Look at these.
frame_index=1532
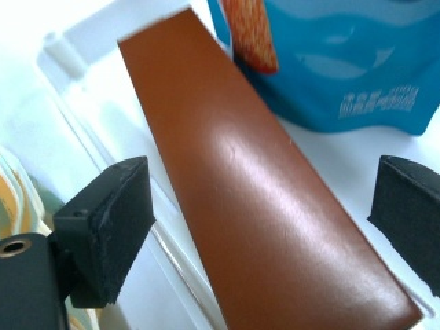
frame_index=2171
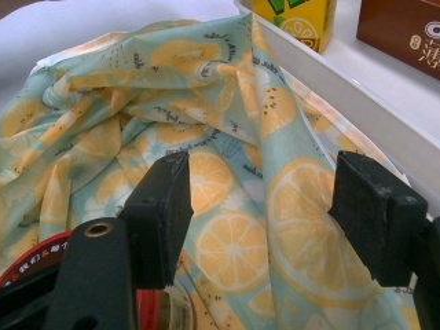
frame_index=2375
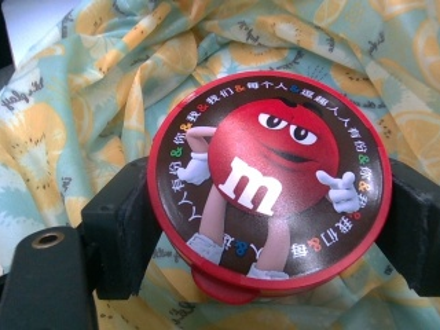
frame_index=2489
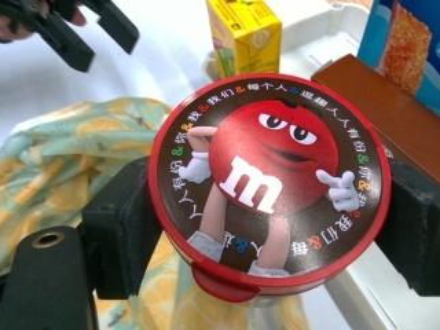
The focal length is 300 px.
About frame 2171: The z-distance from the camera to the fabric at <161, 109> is 234 millimeters.
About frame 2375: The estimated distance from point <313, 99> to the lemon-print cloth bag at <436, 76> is 60 millimeters.
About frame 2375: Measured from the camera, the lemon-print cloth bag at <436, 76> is 107 millimeters away.
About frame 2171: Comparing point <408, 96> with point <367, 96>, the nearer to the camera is point <367, 96>.
